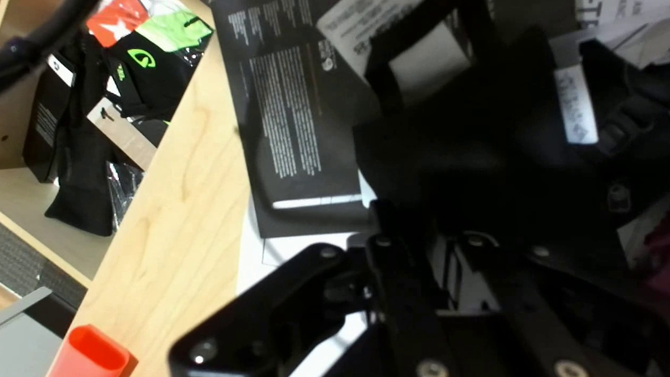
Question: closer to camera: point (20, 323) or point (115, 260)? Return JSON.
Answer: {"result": "point (115, 260)"}

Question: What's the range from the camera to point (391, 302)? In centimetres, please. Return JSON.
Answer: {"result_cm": 9.1}

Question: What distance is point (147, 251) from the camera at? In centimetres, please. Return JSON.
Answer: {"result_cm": 24.9}

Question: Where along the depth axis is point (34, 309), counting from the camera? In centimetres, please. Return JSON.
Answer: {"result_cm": 126.2}

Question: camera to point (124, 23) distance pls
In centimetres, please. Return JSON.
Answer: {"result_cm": 42.0}

